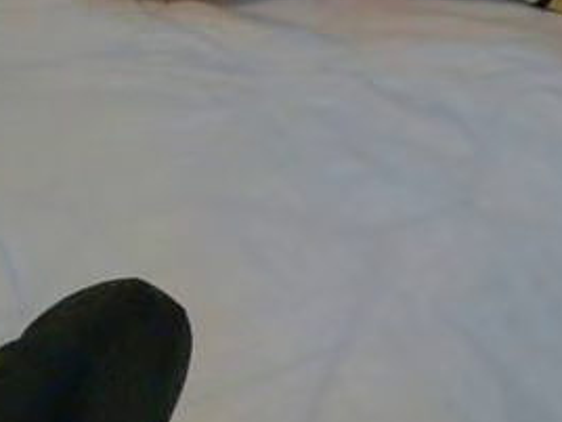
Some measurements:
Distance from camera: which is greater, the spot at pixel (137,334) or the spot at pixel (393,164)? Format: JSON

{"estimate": "spot at pixel (393,164)"}

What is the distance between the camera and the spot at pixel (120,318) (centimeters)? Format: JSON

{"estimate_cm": 9.2}

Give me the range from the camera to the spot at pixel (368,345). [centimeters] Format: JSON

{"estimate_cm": 28.3}

